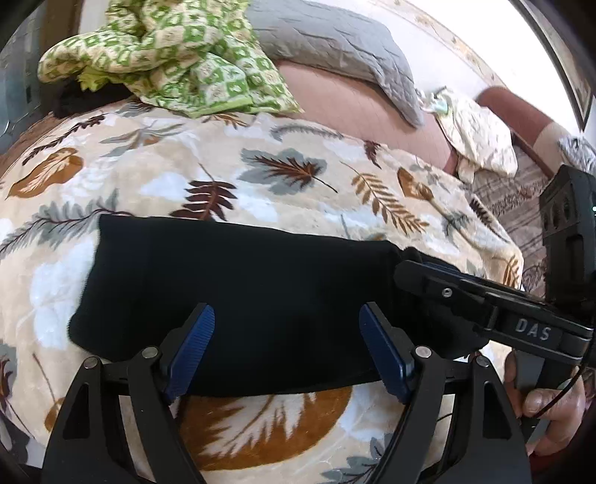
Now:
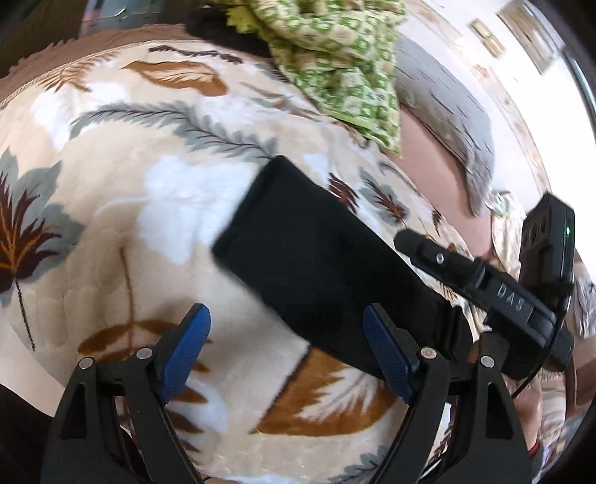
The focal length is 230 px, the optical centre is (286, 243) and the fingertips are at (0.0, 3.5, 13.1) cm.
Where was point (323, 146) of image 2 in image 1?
[163, 165]
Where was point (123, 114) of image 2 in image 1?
[12, 245]
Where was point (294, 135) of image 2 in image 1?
[128, 175]
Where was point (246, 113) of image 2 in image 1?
[98, 176]
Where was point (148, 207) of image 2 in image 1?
[36, 316]
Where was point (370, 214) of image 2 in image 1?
[255, 197]
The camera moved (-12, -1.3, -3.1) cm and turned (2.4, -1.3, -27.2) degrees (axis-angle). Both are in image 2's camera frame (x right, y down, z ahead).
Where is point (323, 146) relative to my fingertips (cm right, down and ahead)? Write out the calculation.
Same point in image 1: (163, 165)
Lens distortion: too large to triangulate
Depth ~ 25.0 cm
Right of the camera ~ 4.4 cm
Down from the camera ~ -11.3 cm
Offset = (right, down, depth) - fingertips = (4.4, -11.3, 25.0) - (0.0, 3.5, 13.1) = (4.4, -14.8, 11.9) cm
Would the fingertips close on that exact spot? no
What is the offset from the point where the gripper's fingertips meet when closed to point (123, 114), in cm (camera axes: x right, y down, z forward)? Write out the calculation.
Same point in image 1: (12, 245)
Lens distortion: too large to triangulate
Depth ~ 14.7 cm
Right of the camera ~ -15.0 cm
Down from the camera ~ -11.8 cm
Offset = (right, down, depth) - fingertips = (-15.0, -11.8, 14.7) - (0.0, 3.5, 13.1) = (-15.0, -15.3, 1.6) cm
Would the fingertips close on that exact spot? no
